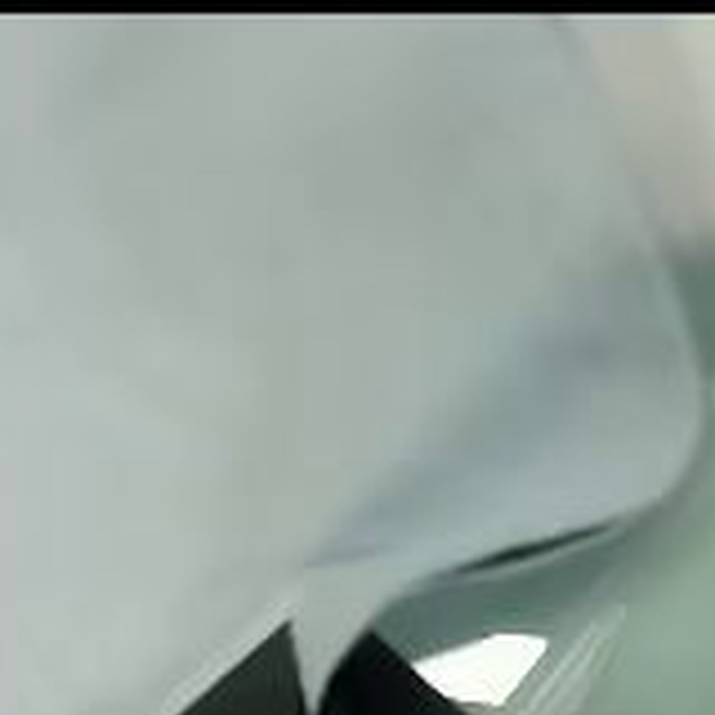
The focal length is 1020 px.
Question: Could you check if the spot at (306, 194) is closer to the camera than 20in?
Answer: Yes

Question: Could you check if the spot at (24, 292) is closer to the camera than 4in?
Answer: No

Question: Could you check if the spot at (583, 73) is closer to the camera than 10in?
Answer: Yes

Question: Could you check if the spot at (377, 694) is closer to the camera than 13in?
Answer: Yes

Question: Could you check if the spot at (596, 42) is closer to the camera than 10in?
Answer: Yes

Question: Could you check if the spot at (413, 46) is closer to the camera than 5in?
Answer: No

